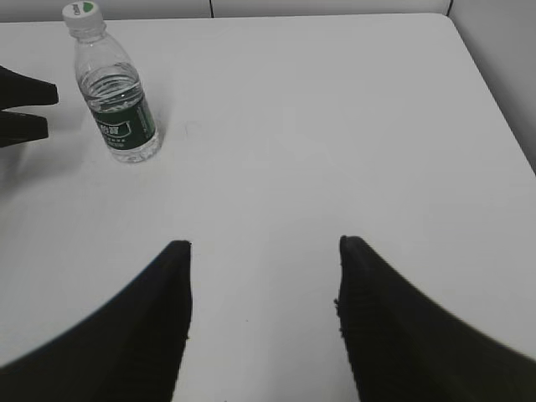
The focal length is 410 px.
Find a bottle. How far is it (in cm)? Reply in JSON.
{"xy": [105, 71], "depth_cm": 35.7}
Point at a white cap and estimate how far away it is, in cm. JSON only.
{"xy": [80, 14], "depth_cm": 32.8}
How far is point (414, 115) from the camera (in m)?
0.520
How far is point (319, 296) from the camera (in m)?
0.365
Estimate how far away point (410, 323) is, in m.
0.076
